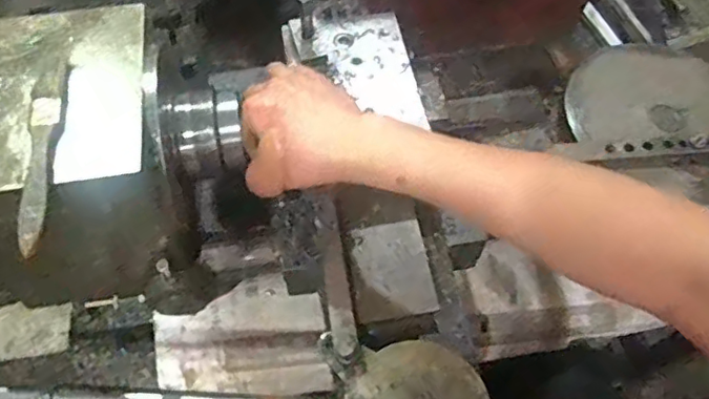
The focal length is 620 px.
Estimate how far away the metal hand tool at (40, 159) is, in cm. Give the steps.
Opposite edges: (54, 61), (30, 257)
Actual size across the line of sight ≈ 12.8 cm
Size in the image = √((54 - 30)² + (257 - 61)²) = 197 px
Depth = focal length × actual size / size in the image = 620 × 12.8 / 197 = 40.3 cm
